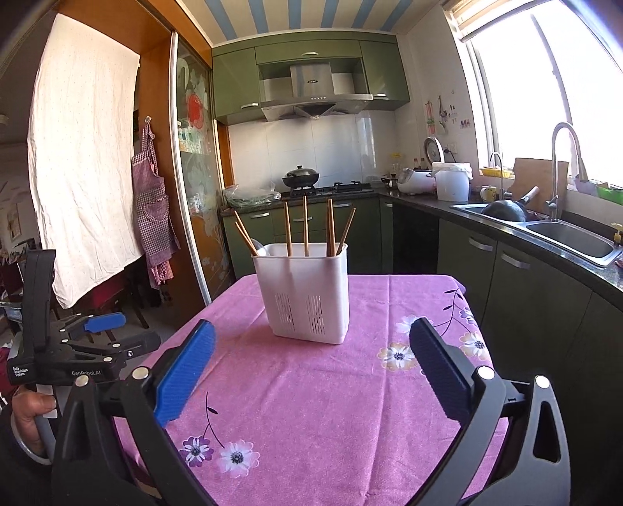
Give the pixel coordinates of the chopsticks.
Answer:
(306,226)

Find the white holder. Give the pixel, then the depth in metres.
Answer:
(306, 292), 0.356 metres

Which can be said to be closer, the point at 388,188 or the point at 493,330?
the point at 493,330

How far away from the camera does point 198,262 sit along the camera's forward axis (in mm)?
1357

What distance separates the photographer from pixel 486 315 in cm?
69.3

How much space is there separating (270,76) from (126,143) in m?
1.569

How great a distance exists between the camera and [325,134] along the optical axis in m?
2.164

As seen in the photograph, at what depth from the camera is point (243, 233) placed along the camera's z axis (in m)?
0.354

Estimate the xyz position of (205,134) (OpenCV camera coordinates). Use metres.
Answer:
(-0.829, -0.983, 1.606)

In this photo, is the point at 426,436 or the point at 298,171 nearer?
the point at 426,436

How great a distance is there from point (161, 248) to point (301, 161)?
1.552 m

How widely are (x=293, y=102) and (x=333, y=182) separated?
3.003ft

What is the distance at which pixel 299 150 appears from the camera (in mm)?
2198

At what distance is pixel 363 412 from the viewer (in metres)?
0.246

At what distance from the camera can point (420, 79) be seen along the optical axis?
152.9cm

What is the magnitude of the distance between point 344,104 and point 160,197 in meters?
1.654

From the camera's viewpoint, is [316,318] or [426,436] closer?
[426,436]

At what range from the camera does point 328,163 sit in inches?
88.70

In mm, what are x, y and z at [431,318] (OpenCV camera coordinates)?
(230, 116, 401)
